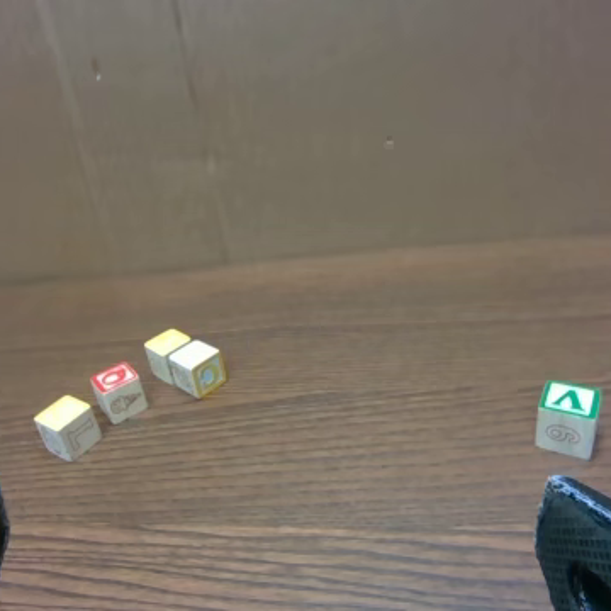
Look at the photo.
<question>Advance the TCP 40 cm along its approach direction: would it remain short of the block at (569, 408)? Reply YES or NO.</question>
<answer>NO</answer>
<question>Could you work out how far sideways the hand has to go to line up with the block at (569, 408)?</question>
<answer>right: 16.9 cm</answer>
